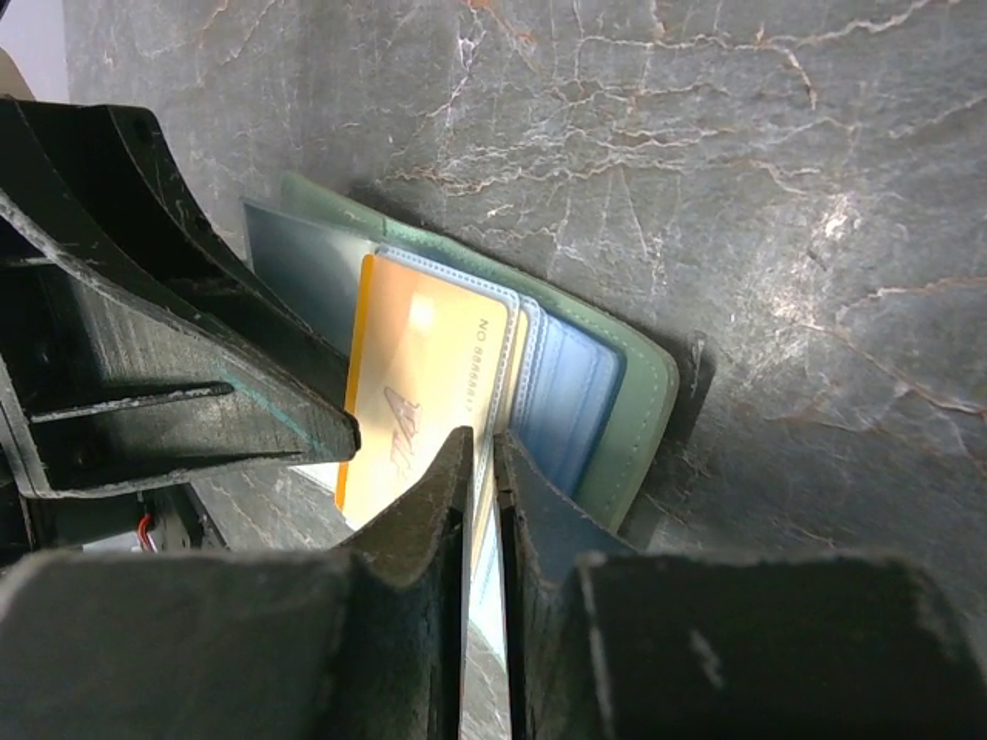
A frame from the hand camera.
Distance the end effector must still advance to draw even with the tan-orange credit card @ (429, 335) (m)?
0.026 m
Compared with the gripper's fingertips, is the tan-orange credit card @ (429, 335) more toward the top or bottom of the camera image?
top
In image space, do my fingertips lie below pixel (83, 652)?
no
